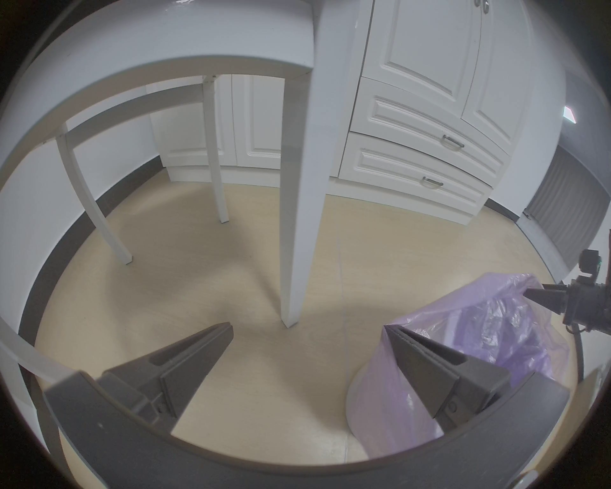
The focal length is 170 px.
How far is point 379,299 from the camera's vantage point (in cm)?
36.2

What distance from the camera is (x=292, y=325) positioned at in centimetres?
29.9

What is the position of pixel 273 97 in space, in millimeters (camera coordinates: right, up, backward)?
(-99, 469, -409)

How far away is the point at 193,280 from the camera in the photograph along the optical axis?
33.9 centimetres

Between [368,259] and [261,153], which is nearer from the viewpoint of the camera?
[368,259]

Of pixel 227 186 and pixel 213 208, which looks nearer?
pixel 213 208

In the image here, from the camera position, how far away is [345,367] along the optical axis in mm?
256

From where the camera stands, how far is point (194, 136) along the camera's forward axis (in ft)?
1.61

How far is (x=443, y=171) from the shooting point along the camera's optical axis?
0.51 meters

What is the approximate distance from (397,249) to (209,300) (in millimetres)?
544

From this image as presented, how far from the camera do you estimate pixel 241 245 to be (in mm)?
431

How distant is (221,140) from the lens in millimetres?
512

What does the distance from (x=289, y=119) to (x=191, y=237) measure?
481 mm

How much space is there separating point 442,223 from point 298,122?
891 millimetres

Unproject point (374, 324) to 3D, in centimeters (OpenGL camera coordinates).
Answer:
(14.9, -17.1, -31.8)

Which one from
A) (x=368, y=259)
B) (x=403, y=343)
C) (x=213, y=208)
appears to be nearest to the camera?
(x=403, y=343)

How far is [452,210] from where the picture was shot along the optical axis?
0.64m

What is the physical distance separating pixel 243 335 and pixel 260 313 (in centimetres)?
5.5

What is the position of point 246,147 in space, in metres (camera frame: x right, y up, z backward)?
(-0.217, 0.360, -0.534)

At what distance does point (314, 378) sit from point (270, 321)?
0.441ft

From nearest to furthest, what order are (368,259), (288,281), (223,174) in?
(288,281)
(368,259)
(223,174)

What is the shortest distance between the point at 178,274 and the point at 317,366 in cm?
37.4

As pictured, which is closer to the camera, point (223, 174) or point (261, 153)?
point (261, 153)
